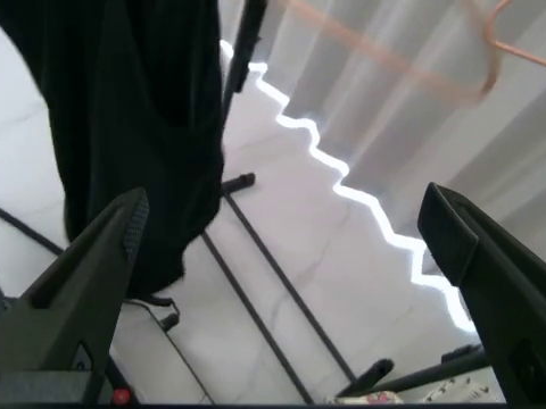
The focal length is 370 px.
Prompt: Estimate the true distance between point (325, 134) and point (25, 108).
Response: 1077 mm

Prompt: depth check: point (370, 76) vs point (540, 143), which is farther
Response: point (370, 76)

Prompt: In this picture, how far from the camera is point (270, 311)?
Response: 1055 mm

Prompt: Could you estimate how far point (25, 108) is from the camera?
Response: 1170 mm

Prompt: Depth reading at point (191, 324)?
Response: 977 mm

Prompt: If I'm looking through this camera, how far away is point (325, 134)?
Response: 1487 mm

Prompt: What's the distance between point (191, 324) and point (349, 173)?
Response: 797 mm

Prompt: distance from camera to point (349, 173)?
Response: 1406 mm

